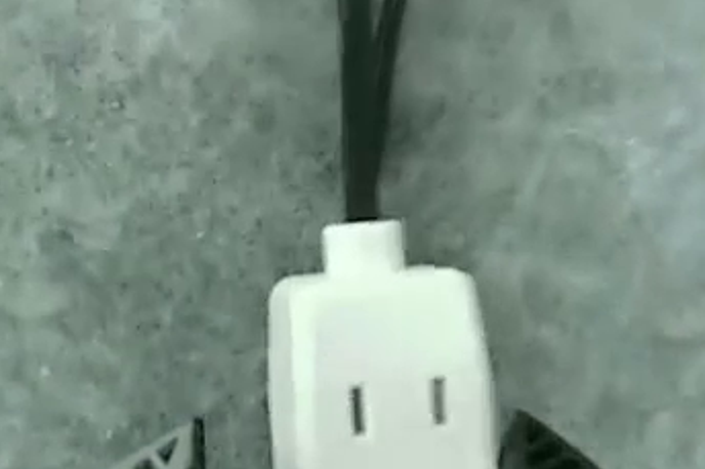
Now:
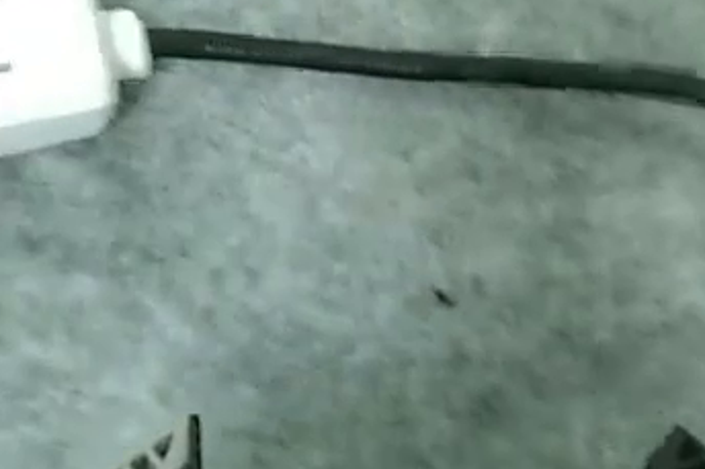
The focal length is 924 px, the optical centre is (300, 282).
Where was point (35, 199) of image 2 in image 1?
out of view
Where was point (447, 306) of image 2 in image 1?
out of view
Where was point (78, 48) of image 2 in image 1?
out of view
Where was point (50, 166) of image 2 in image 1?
out of view
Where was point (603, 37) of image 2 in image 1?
out of view
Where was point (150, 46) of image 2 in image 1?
out of view
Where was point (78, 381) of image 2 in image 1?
out of view
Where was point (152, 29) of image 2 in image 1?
out of view
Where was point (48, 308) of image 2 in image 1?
out of view
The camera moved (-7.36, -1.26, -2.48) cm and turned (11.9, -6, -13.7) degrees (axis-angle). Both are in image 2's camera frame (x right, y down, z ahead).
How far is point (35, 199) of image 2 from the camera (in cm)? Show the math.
In image 1: out of view, so can't triangulate
Depth ≈ 16.4 cm
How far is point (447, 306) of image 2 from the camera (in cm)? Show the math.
In image 1: out of view, so can't triangulate
Depth ≈ 16.8 cm
